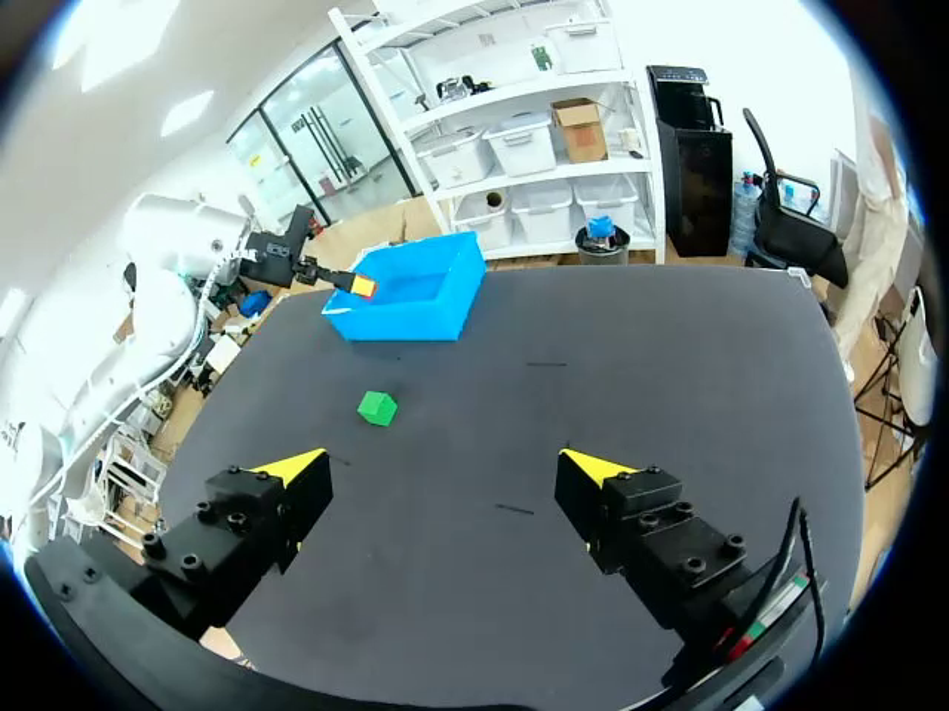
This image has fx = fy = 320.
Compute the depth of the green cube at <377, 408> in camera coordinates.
Its depth is about 34.7 centimeters.
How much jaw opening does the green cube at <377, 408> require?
4.2 centimeters, roughly.
